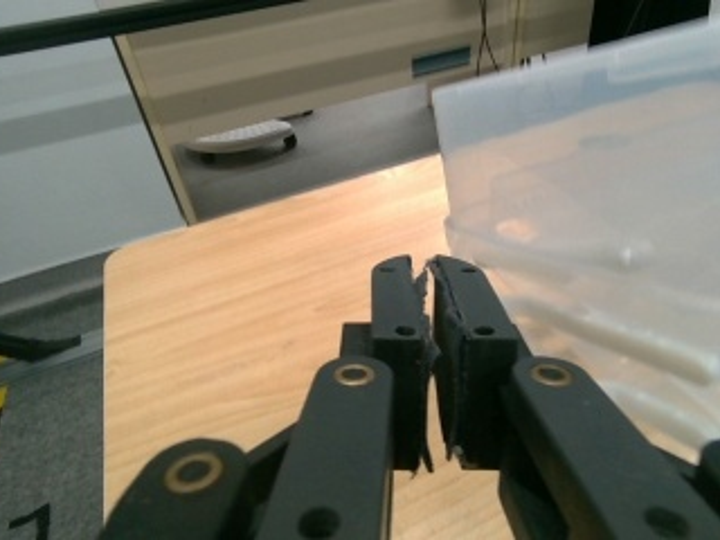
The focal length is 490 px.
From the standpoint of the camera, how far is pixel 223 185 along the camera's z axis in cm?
183.2

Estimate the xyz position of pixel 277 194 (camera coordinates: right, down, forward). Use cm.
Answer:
(-29.1, -26.8, 174.7)

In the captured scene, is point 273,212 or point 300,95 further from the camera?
point 300,95

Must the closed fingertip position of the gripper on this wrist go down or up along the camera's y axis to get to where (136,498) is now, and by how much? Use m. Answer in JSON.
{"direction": "down", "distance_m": 0.017}

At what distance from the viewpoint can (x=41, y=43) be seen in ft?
2.873

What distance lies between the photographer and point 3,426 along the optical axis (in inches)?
41.58

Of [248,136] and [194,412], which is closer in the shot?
[194,412]

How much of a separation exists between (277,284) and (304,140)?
1.750 meters

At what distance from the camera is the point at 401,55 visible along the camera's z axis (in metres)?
1.488

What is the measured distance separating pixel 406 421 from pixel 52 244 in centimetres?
156.9

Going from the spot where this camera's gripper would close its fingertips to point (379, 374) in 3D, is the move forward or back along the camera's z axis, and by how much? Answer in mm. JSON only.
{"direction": "back", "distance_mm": 41}

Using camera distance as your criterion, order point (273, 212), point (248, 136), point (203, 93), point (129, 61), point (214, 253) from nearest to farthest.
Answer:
point (214, 253)
point (273, 212)
point (129, 61)
point (203, 93)
point (248, 136)

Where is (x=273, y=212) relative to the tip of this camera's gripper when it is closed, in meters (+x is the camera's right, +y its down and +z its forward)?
(-0.103, -0.067, 0.400)

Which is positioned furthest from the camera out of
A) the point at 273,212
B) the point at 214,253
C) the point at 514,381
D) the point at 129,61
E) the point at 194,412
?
the point at 129,61

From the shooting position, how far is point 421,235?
456 mm

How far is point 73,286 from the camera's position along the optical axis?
1.429 m

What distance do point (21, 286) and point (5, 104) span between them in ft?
1.673

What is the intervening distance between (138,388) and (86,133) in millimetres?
1148

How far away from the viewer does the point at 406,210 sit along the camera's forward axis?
49.2 centimetres

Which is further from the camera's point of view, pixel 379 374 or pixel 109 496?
pixel 109 496

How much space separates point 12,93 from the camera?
1157 millimetres

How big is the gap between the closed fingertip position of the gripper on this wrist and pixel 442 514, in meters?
0.194

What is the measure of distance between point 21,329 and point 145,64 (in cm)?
77.0

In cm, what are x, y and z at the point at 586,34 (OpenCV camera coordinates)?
(78.4, -81.5, 166.1)

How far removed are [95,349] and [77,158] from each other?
500 millimetres

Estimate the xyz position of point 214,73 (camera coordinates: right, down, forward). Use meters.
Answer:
(-0.390, -0.531, 1.321)

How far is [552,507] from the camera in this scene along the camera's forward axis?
0.064m
